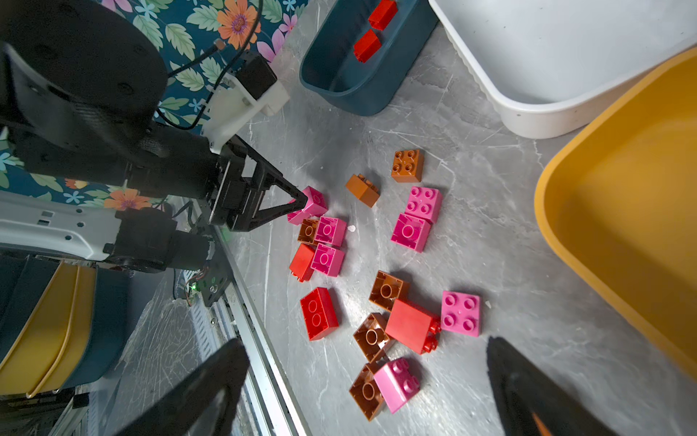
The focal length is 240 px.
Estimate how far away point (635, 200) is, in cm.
18.8
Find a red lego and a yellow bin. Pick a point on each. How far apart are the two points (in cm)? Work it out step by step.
Red lego: pixel (316, 303), depth ≈ 29.8 cm
Yellow bin: pixel (615, 196), depth ≈ 19.5 cm
Difference across the image ≈ 28.2 cm
Depth difference = 29.8 - 19.5 = 10.3 cm
Total distance = √(difference across the image² + depth difference²) = √(28.2² + 10.3²) = 30.0 cm
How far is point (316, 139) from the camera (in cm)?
42.5
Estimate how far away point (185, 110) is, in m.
0.605
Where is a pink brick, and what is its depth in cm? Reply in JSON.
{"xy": [458, 307], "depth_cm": 21.8}
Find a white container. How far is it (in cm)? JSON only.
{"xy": [553, 58], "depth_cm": 25.3}
